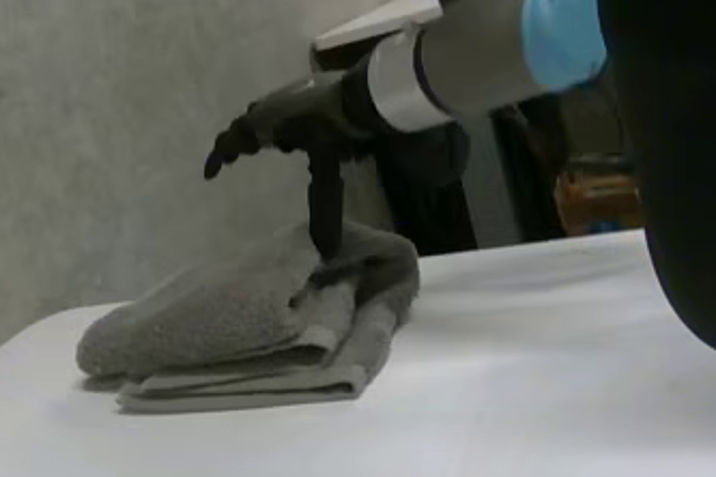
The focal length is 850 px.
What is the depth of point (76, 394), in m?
0.696
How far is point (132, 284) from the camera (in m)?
1.113
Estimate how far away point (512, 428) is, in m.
0.465
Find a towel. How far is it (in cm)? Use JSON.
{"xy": [269, 327], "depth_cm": 56.4}
